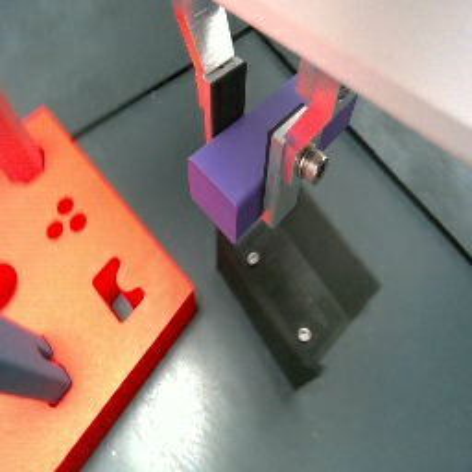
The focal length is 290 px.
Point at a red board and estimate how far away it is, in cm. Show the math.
Position in the image: (63, 231)
Opposite edges: (17, 290), (192, 290)
Size in pixels = 192 - 17 = 175 px
Real size ≈ 14.6 cm
Distance = focal length × real size / size in pixels = 290 × 14.6 / 175 = 24.2 cm
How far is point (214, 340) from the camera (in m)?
0.281
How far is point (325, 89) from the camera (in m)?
0.099
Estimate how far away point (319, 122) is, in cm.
10.8
